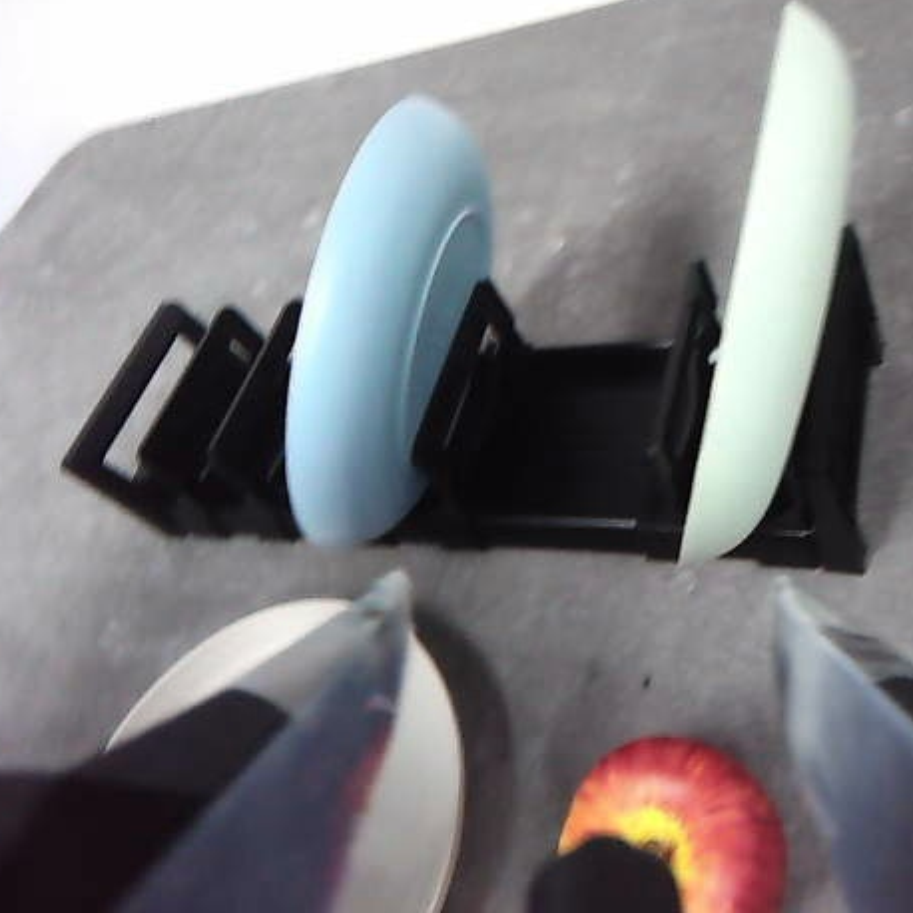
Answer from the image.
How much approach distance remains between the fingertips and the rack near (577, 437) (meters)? 0.310 m.
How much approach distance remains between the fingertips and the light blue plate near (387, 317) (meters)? 0.198 m.
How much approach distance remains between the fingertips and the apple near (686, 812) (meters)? 0.101 m.
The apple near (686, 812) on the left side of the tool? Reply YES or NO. NO.
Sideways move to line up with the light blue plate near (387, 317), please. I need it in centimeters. Left by 7.2 cm.
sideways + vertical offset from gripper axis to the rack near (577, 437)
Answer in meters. Left by 0.007 m / down by 0.095 m.
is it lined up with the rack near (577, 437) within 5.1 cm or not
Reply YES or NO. NO.
